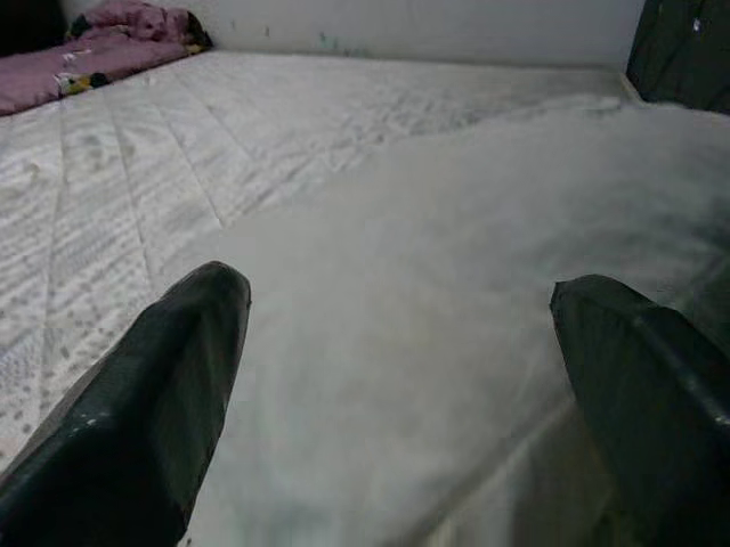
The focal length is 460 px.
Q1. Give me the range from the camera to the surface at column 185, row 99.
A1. Roughly 41.5 inches from the viewpoint.

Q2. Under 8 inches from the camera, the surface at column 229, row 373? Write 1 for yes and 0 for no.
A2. 1

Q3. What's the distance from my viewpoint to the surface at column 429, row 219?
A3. Estimated at 10.7 inches.

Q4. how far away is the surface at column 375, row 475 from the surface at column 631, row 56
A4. 50.3 inches

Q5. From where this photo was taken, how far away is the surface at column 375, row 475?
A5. Depth: 6.6 inches.

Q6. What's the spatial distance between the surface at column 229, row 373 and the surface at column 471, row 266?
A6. Straight line: 6.7 inches.

